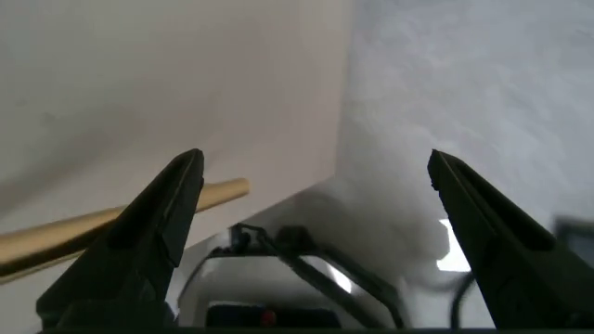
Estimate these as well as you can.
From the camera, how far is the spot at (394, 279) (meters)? 0.696
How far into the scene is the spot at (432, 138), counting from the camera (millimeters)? 636
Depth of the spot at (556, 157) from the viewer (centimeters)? 56.9
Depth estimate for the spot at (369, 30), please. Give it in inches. 25.2
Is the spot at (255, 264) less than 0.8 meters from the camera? yes
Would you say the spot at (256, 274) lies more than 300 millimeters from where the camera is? yes
